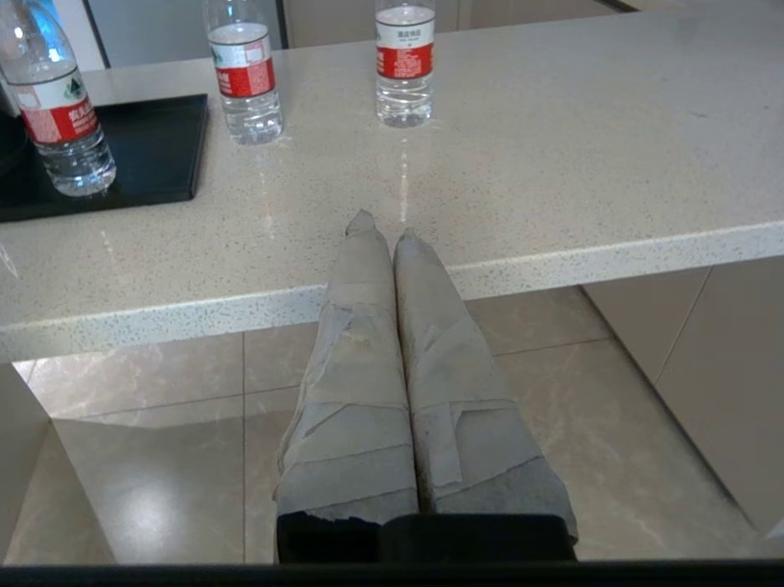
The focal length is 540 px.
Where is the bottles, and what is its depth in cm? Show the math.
Position in the image: (57, 103)
Opposite edges: (17, 103), (80, 74)
Size in the image = √((80 - 17)² + (103 - 74)²) = 69 px
Actual size ≈ 6.1 cm
Depth = focal length · actual size / size in the image = 540 · 6.1 / 69 = 47.7 cm
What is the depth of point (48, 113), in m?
0.49
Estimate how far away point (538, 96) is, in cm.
67.5
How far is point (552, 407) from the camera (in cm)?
131.2
